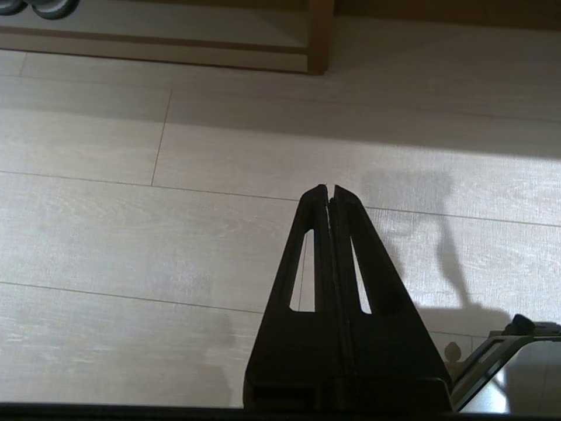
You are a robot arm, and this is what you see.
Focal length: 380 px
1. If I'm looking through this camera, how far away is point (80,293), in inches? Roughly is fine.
Somewhere near 26 inches.
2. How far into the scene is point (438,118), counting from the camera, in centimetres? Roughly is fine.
Maybe 68 centimetres.
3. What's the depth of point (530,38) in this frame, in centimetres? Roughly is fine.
About 70 centimetres from the camera.
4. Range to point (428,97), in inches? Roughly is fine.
About 27 inches from the camera.
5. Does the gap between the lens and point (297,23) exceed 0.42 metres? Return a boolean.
true
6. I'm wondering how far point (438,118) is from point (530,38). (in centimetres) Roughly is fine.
Looks like 25 centimetres.
